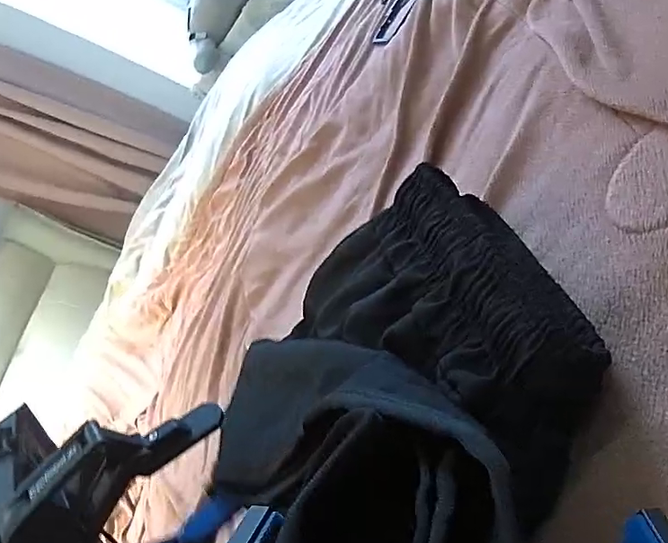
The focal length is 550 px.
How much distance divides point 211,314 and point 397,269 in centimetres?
53.2

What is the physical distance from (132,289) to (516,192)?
44.38 inches

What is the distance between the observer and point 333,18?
0.98m

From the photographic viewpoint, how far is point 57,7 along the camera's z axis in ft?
5.32

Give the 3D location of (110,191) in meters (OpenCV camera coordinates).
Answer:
(-0.790, -0.299, 1.848)

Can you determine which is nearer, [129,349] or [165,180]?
[129,349]

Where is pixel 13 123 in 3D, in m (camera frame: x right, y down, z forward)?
(-1.106, -0.539, 1.634)

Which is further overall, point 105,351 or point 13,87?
point 13,87

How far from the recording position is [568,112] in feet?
0.90

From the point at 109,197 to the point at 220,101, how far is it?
0.82m

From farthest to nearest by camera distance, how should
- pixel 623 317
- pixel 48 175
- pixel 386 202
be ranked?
pixel 48 175 → pixel 386 202 → pixel 623 317

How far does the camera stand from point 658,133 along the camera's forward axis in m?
0.21

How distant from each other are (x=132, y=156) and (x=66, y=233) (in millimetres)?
445

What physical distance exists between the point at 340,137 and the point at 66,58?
1.50 m

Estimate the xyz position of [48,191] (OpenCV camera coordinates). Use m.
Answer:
(-1.046, -0.327, 1.836)

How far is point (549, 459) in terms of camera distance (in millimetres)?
176

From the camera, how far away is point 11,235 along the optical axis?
1.84 m

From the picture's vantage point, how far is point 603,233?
0.699 ft

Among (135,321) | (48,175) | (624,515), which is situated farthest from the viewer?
(48,175)

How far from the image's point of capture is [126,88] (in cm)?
168.9

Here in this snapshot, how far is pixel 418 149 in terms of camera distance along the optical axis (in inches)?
15.95

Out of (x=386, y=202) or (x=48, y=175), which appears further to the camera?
(x=48, y=175)

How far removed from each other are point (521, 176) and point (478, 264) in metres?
0.10
